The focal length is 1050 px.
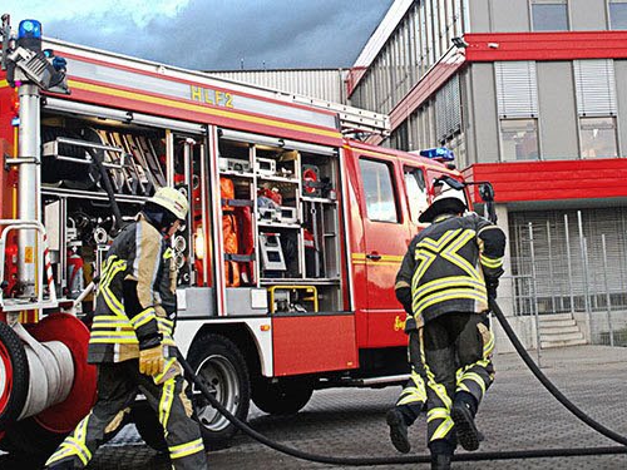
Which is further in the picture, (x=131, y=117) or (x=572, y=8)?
(x=572, y=8)

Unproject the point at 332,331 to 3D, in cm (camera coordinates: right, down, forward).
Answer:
(16, 75, 812)

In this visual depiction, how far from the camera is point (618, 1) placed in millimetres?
24887

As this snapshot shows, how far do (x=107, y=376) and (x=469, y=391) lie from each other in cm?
194

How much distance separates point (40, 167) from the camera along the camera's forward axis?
6.70 meters

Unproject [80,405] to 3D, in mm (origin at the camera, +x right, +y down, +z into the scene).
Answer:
(-1310, 971, 6121)

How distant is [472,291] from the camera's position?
228 inches

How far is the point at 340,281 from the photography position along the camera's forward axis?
845 centimetres

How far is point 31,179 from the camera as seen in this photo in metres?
6.45

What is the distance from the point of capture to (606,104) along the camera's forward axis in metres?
24.4

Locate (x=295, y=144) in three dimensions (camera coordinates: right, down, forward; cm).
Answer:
(-13, -72, 845)

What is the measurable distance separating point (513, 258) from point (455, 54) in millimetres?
5172

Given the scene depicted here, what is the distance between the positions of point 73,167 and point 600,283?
2077cm

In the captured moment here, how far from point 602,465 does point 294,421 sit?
419cm

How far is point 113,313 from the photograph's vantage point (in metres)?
5.55

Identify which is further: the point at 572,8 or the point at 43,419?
the point at 572,8

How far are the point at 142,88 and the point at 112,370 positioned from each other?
2492 mm

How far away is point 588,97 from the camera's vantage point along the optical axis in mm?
24363

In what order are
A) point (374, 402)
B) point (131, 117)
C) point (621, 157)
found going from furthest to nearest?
point (621, 157)
point (374, 402)
point (131, 117)

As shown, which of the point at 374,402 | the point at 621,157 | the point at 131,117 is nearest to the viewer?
the point at 131,117

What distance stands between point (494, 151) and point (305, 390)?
15.8 meters

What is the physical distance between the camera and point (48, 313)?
629cm

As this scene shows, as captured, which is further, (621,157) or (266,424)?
(621,157)
